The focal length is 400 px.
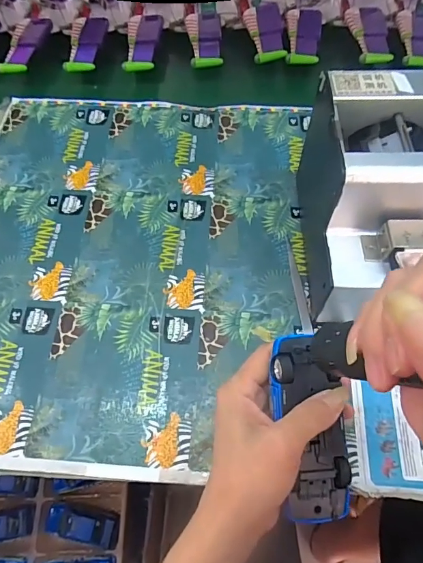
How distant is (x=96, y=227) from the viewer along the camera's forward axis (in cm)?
44.7

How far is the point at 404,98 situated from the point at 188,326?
0.272m

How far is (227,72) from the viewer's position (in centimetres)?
62.0

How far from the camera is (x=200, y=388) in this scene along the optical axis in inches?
14.25

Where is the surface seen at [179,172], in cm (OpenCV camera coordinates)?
(-3.9, -13.2, 48.2)

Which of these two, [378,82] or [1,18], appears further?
[1,18]

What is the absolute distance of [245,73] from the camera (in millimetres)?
618

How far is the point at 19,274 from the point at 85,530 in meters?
0.510

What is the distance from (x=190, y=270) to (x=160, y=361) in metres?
0.100

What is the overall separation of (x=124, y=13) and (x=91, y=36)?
73 millimetres

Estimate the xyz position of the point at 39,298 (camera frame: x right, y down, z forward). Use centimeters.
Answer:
(-17.5, 1.8, 40.6)

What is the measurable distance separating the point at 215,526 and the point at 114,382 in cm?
15.9

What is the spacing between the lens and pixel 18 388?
36.6 centimetres

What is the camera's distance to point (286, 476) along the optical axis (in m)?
0.256

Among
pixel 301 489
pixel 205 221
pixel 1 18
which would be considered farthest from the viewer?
pixel 1 18

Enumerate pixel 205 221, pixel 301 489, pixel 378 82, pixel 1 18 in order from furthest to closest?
pixel 1 18, pixel 205 221, pixel 378 82, pixel 301 489

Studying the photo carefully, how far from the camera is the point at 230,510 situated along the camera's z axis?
0.253m

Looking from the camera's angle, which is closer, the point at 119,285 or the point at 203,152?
the point at 119,285

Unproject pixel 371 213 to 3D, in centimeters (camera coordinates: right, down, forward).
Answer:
(13.5, -5.7, 33.6)

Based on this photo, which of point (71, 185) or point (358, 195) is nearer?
point (358, 195)

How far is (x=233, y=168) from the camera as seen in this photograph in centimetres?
48.5

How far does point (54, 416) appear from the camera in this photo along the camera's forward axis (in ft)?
1.162

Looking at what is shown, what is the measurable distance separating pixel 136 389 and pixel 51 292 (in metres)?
0.137
